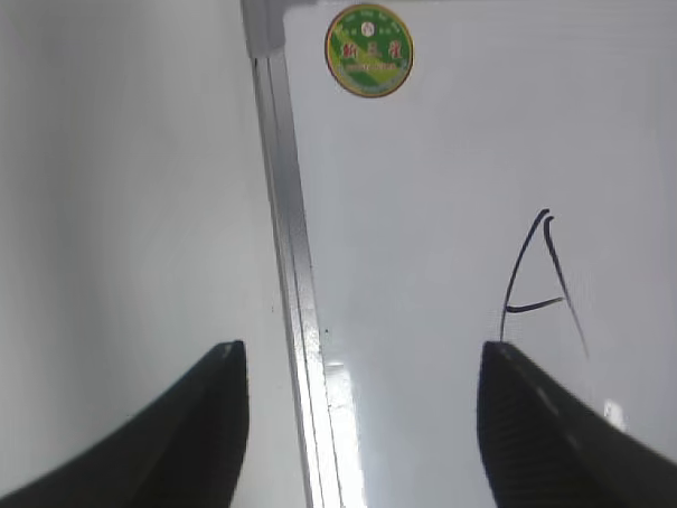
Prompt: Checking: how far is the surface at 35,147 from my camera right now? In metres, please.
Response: 0.292 m

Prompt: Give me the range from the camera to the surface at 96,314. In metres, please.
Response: 0.303 m

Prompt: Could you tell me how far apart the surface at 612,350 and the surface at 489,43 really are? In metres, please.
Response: 0.216 m

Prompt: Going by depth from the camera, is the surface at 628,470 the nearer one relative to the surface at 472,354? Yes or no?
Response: yes

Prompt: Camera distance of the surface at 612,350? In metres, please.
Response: 0.368 m

